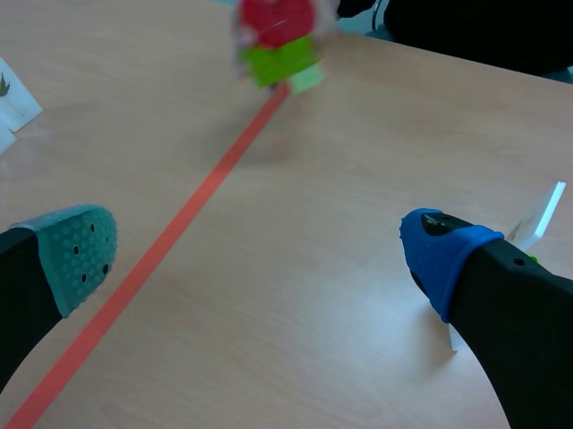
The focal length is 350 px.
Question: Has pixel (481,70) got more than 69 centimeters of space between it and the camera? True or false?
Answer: false

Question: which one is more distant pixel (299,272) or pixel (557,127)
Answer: pixel (557,127)

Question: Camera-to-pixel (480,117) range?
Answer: about 49.9 centimeters

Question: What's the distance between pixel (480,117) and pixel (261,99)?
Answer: about 31.5 centimeters

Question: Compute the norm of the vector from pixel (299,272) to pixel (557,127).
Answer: about 42.8 centimeters

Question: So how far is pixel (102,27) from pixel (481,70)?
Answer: about 64.0 centimeters

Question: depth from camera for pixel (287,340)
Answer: about 33.1 centimeters

